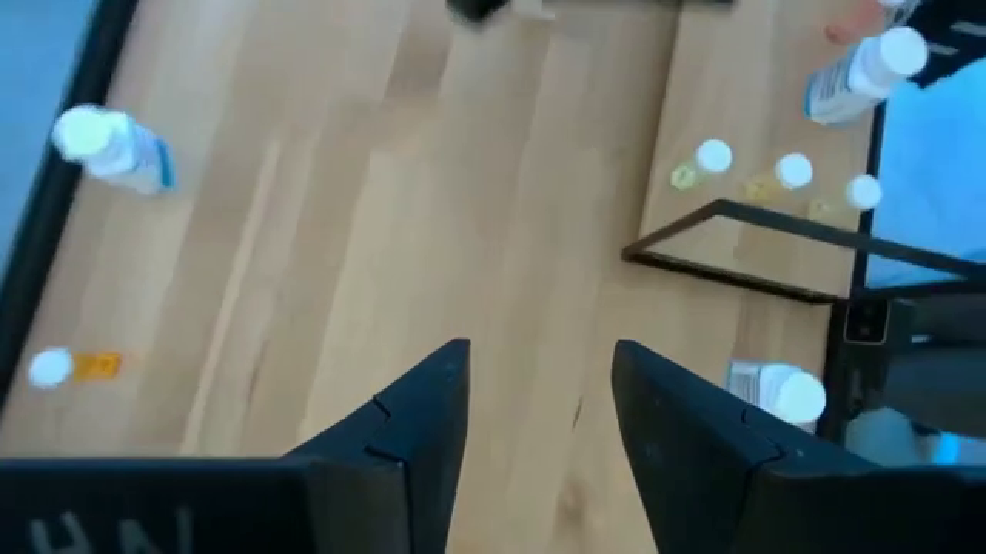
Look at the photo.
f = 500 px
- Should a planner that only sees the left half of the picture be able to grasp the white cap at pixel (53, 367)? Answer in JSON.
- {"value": "yes"}
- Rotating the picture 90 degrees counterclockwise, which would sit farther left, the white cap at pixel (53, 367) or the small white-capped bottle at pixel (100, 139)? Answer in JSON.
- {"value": "the small white-capped bottle"}
